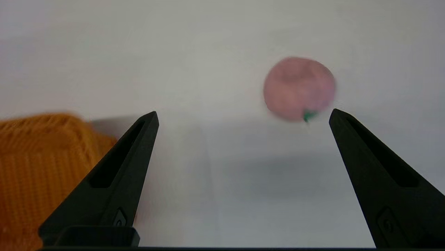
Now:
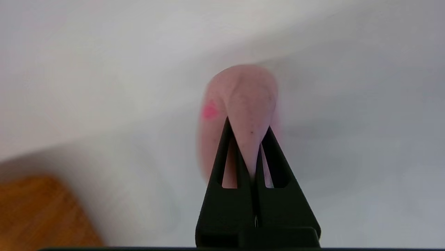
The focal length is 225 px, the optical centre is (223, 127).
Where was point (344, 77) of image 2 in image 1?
[353, 103]
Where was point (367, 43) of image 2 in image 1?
[371, 80]
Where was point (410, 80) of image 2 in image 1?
[405, 112]
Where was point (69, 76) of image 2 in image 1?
[141, 73]
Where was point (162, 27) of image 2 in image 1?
[220, 48]
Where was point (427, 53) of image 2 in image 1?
[417, 93]
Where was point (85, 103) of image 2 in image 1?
[146, 96]
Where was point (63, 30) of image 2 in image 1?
[148, 41]
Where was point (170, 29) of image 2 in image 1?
[226, 50]
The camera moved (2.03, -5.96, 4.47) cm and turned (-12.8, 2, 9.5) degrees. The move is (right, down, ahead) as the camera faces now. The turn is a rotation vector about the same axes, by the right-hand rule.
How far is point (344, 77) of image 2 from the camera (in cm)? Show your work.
In image 1: (353, 103)
Lens distortion: small
With the camera's turn undone = (353, 103) rotated by (12.8, -2, -9.5) degrees = (340, 29)
Disparity in y = 29 - 77 = -48 px
Pixels from centre = 29 - 127 = -98 px
Depth = (focal length * move down - pixels from centre * move ahead) / disparity = (225 * (-5.96) - (-98) * 4.47) / (-48) = (-1341 - (-438.06)) / (-48) = -902.94 / (-48) = 18.8 cm
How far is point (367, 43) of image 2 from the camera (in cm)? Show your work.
In image 1: (371, 80)
Lens distortion: small
With the camera's turn undone = (371, 80) rotated by (12.8, -2, -9.5) degrees = (358, 0)
Disparity in y = 0 - 43 = -43 px
Pixels from centre = 0 - 127 = -127 px
Depth = (focal length * move down - pixels from centre * move ahead) / disparity = (225 * (-5.96) - (-127) * 4.47) / (-43) = (-1341 - (-567.69)) / (-43) = -773.31 / (-43) = 18.0 cm
